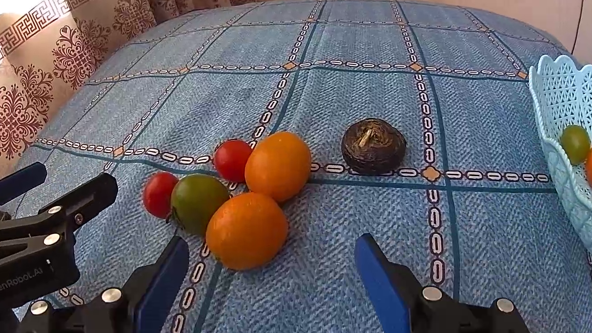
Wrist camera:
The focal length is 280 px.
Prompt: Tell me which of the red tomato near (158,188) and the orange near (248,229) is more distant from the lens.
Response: red tomato

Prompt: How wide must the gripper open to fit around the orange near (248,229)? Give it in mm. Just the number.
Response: 40

